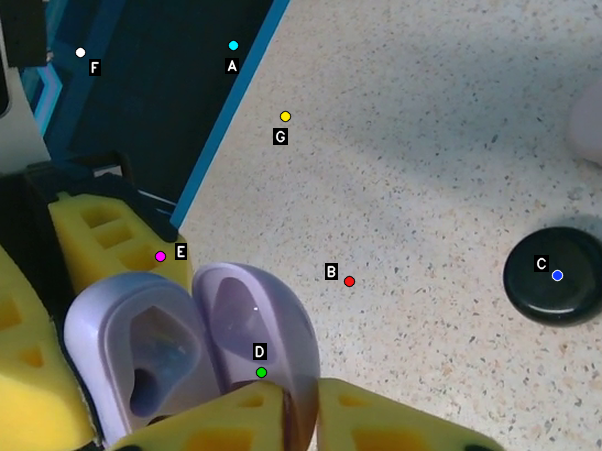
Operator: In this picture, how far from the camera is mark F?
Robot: About 555 mm.
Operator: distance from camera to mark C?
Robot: About 201 mm.
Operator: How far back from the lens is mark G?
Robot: About 486 mm.
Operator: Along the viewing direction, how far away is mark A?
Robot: About 638 mm.
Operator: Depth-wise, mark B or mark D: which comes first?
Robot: Mark D.
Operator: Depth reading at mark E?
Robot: About 117 mm.
